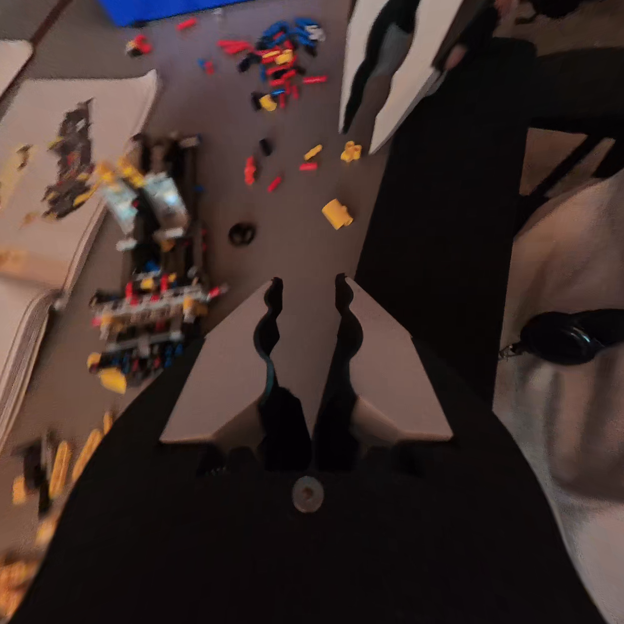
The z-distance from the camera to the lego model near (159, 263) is 0.213m.
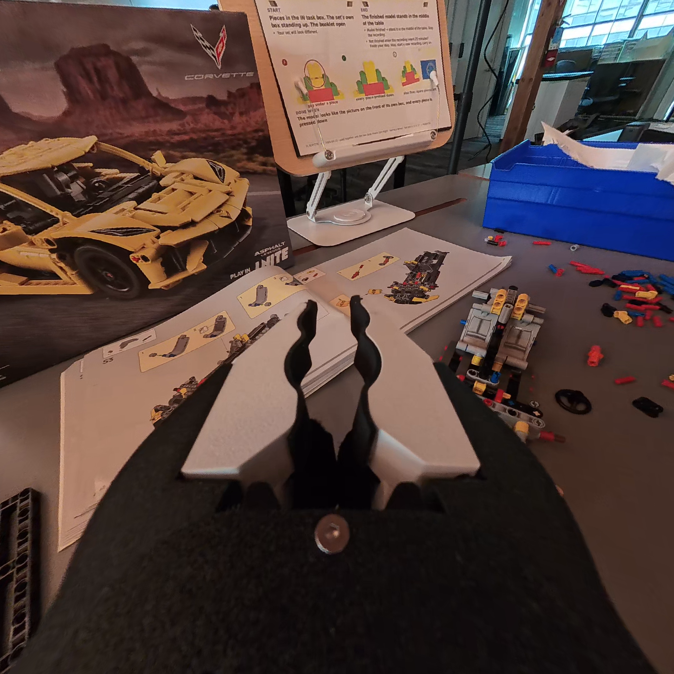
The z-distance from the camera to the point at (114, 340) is 0.326m.
